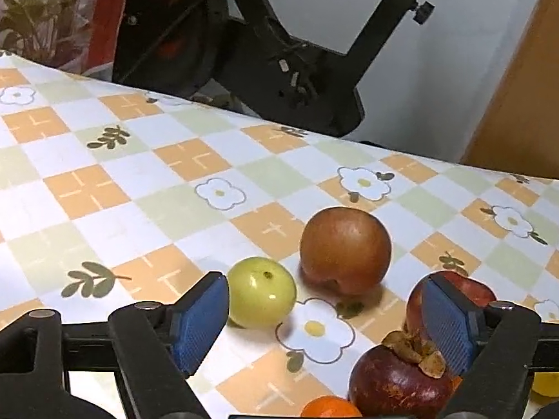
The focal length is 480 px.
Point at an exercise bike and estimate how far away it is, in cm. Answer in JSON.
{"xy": [180, 39], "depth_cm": 115.1}
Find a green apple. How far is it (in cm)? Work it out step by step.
Position in the image: (262, 289)
Endpoints: (259, 257), (265, 327)
Size in the image = √((265 − 259)² + (327 − 257)²) = 70 px
Actual size ≈ 4.3 cm
Depth = focal length × actual size ÷ size in the image = 480 × 4.3 ÷ 70 = 29.5 cm
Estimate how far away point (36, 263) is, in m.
0.272
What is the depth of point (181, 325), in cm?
10.2
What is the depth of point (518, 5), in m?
1.130
